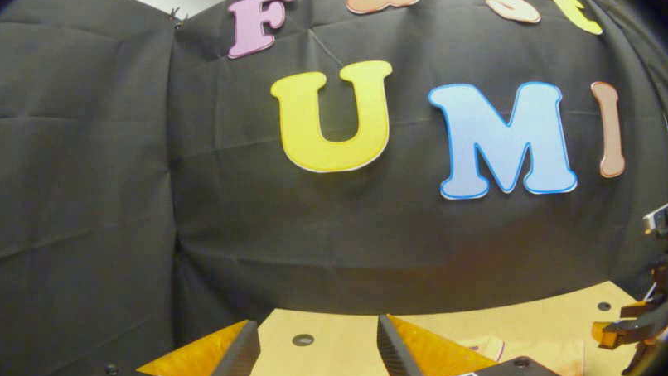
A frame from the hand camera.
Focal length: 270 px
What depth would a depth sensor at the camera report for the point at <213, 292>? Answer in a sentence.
It's about 555 mm away.

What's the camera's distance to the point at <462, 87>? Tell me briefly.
421 mm, roughly.

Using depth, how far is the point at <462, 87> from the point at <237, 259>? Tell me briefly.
Roughly 605 mm.

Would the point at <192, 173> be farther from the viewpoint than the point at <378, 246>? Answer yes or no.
Yes

